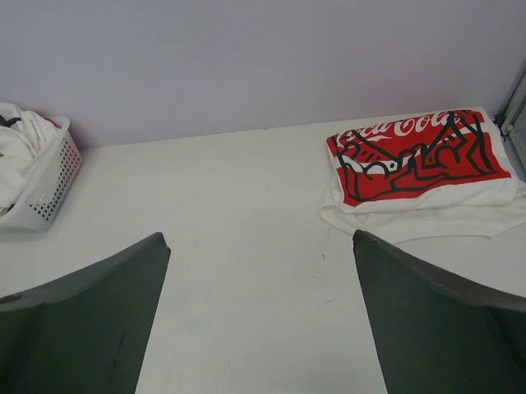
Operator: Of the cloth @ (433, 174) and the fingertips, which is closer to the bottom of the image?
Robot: The fingertips.
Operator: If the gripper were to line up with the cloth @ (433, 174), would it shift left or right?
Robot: Right.
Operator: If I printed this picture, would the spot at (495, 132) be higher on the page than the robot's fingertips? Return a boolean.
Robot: True.
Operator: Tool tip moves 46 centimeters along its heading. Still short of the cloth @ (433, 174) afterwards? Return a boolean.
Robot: False
